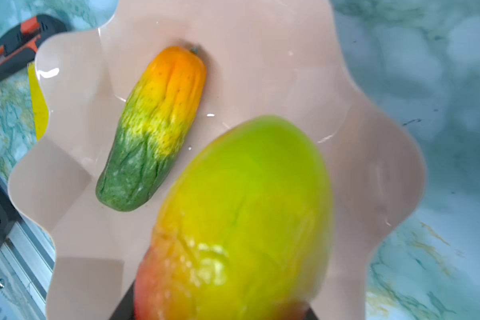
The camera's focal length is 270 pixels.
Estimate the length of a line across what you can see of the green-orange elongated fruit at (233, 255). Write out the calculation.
Real size ≈ 4.8 cm
Endpoints: (154, 226), (319, 287)
Apparent size = √((319 - 154)² + (287 - 226)²) = 176 px
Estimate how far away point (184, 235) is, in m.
0.07
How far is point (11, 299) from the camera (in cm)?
29.0
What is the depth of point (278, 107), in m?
0.18
